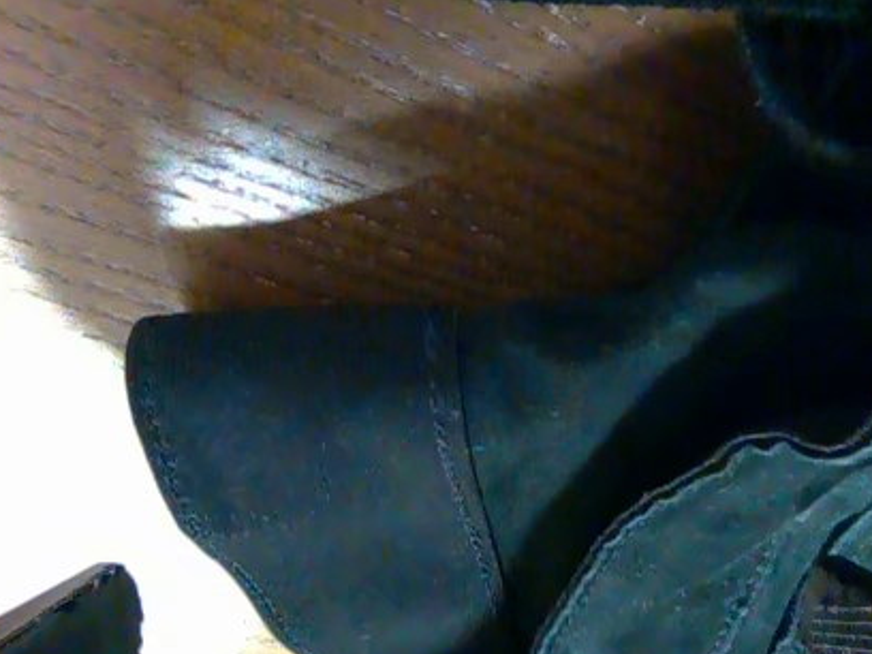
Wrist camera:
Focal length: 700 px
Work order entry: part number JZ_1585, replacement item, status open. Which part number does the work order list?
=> The work order lists part number JZ_1585.
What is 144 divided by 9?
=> It's 16.
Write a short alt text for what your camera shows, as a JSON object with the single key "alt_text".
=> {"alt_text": "Dark stitched fabric lying on a brown wood-grain surface, with a bright white area at the left"}
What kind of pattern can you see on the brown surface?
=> It has a wood-grain pattern of fine, roughly parallel streaks.
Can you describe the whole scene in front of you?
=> I see a dark, bluish piece of fabric, possibly a garment, with stitched seams and edges. It lies on a brown wood-grain surface that has a bright reflection and some shadows on it. The area at the left is washed out to white, and a dark object pokes in at the lower left corner.
Tell me how much farther the gripper must advance to line up with the stitched hem at (449, 424). In centimeters, please.
=> 1.2 cm
